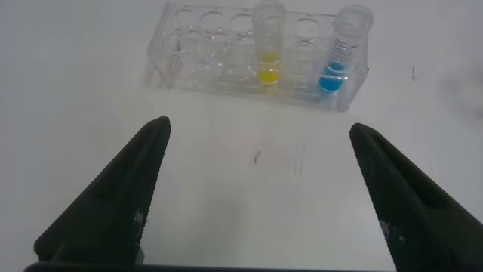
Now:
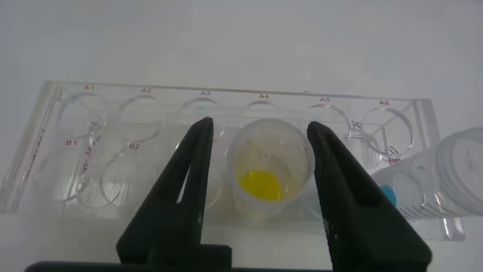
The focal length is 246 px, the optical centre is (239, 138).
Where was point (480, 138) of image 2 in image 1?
[352, 12]
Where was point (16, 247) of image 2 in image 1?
[133, 103]
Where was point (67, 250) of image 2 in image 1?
[159, 106]
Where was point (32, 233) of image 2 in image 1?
[141, 97]
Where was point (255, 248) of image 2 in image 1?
[263, 113]
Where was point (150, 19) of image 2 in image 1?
out of view
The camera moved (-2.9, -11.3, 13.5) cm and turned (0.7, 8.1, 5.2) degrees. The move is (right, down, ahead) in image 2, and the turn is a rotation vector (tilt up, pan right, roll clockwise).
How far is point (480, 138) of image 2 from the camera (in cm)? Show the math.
Match in image 1: (352, 12)
Lens distortion: small
Without the rotation = (352, 12) rotated by (-0.7, -8.1, -5.2) degrees = (301, 14)
Parallax in x = 301 - 480 = -179 px
Pixels from centre = 301 - 239 = 62 px
Depth = (focal length * move right - pixels from centre * move ahead) / parallax = (246 * (-2.9) - 62 * 13.5) / (-179) = (-713.4 - 837) / (-179) = -1550.4 / (-179) = 8.7 cm
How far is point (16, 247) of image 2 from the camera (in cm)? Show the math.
Match in image 1: (133, 103)
Lens distortion: small
Without the rotation = (133, 103) rotated by (-0.7, -8.1, -5.2) degrees = (86, 116)
Parallax in y = 116 - 247 = -131 px
Pixels from centre = 116 - 138 = -22 px
Depth = (focal length * move down - pixels from centre * move ahead) / parallax = (246 * (-11.3) - (-22) * 13.5) / (-131) = (-2779.8 - (-297)) / (-131) = -2482.8 / (-131) = 19.0 cm
